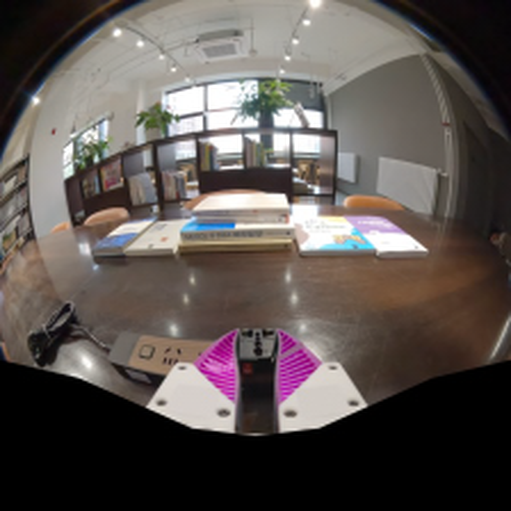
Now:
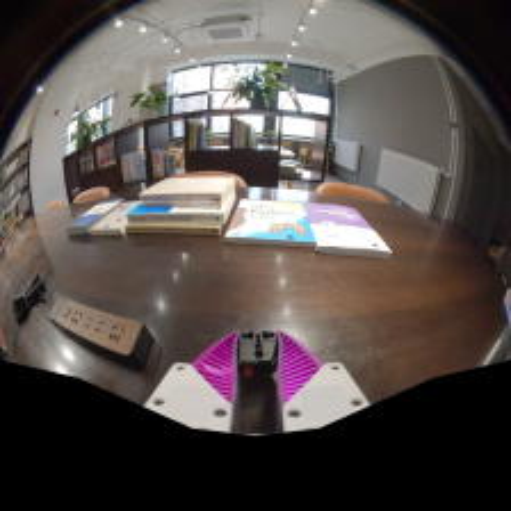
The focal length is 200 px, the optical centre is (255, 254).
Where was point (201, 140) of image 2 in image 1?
[213, 160]
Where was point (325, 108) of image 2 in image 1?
[318, 122]
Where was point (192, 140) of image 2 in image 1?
[204, 160]
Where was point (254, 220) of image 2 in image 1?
[315, 233]
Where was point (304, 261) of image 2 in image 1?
[374, 265]
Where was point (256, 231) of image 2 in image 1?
[325, 243]
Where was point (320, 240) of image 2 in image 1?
[378, 247]
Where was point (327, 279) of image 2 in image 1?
[397, 278]
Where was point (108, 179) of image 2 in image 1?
[115, 202]
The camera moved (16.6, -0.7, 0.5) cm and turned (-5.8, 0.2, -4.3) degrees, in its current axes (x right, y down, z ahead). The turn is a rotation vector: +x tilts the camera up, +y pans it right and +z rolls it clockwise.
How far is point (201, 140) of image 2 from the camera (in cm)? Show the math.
In image 1: (213, 160)
Lens distortion: too large to triangulate
Estimated depth ≈ 147.8 cm
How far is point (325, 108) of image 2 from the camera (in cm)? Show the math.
In image 1: (318, 122)
Lens distortion: too large to triangulate
Estimated depth ≈ 460.4 cm
